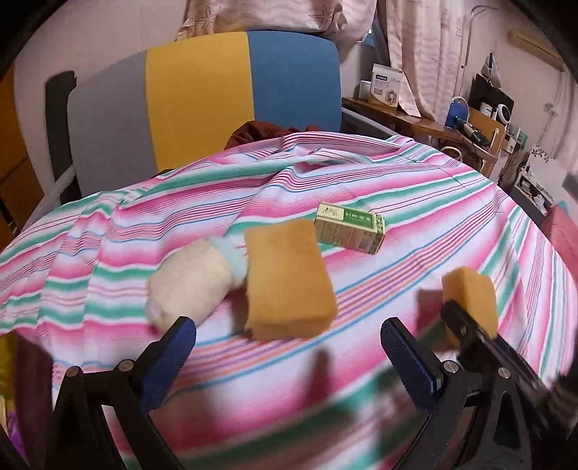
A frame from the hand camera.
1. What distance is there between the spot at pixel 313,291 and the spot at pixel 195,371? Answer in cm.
9.7 cm.
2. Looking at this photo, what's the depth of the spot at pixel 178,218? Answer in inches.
9.6 in.
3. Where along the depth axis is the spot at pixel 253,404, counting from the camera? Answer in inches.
4.6 in.
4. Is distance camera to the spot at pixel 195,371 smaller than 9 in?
Yes.
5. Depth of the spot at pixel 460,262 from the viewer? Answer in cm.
21.7 cm.
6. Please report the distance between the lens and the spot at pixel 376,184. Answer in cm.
31.8 cm.
